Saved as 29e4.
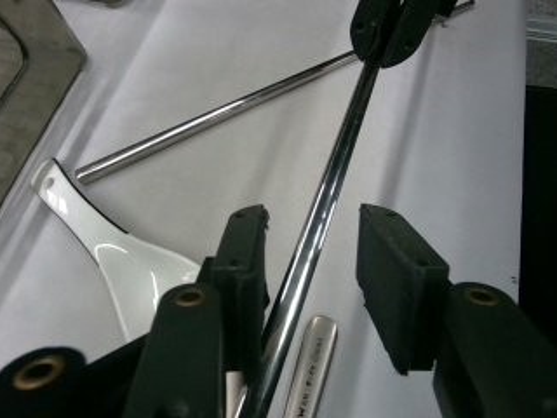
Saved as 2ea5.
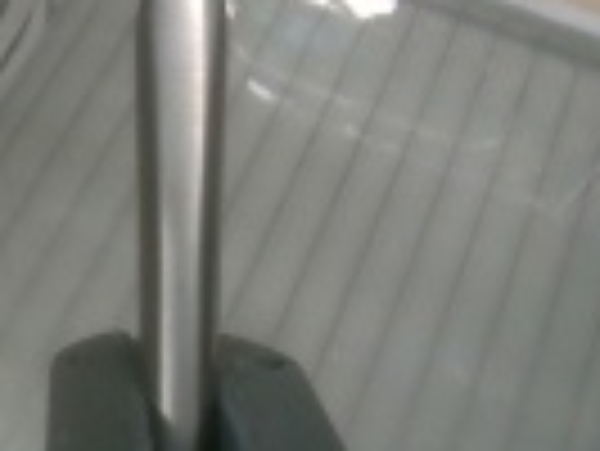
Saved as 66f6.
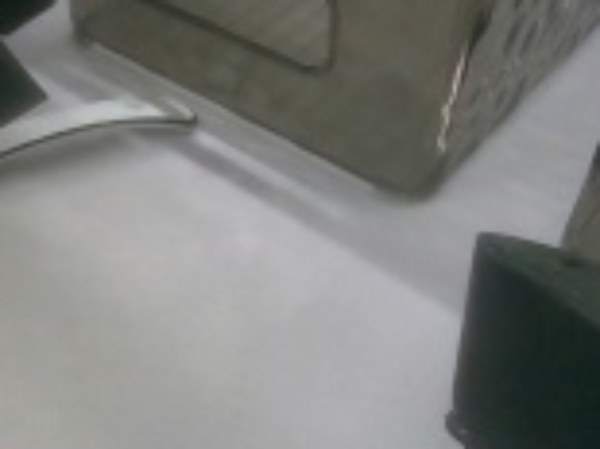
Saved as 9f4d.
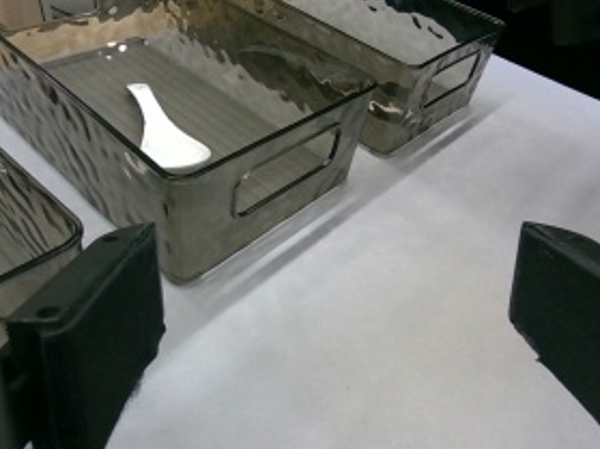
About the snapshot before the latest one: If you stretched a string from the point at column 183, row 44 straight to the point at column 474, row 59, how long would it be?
about 3.7 inches
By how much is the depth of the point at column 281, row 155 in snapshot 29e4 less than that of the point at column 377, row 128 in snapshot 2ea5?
2.1 inches
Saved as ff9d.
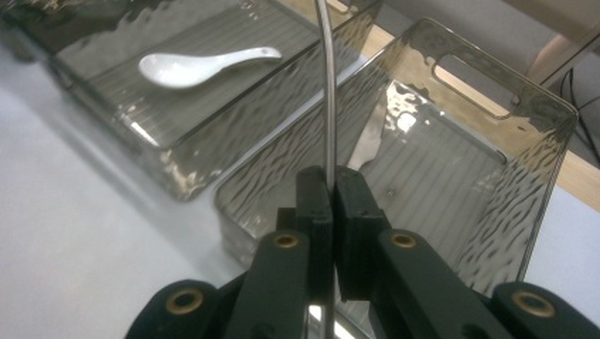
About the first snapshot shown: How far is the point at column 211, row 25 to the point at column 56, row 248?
about 6.0 inches
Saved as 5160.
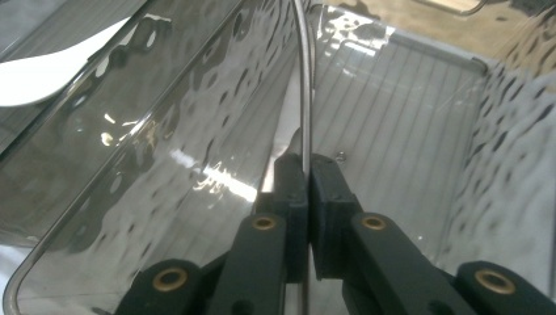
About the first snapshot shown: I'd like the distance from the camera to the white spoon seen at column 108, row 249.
about 6.3 inches
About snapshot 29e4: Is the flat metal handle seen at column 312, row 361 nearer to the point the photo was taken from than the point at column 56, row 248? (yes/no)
yes
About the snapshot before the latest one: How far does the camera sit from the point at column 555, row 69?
about 50.0 inches
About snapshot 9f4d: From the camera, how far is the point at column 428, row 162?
about 14.3 inches
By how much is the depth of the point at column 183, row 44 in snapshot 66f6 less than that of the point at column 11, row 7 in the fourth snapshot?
2.6 inches
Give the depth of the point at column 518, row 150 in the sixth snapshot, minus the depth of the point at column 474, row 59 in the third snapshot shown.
-3.6 inches
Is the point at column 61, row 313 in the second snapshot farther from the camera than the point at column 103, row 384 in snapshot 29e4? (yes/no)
yes
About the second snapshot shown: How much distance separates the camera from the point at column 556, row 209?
about 9.5 inches
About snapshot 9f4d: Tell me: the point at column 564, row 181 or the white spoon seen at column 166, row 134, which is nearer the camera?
the white spoon seen at column 166, row 134
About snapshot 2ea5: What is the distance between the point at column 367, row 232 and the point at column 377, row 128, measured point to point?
about 1.1 inches
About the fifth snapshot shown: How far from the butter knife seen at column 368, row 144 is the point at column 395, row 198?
about 2.2 inches
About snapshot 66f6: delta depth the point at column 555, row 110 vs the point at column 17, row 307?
about 2.9 inches
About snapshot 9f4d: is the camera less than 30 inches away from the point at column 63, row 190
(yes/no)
yes
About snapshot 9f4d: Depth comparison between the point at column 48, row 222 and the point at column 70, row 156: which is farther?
the point at column 70, row 156
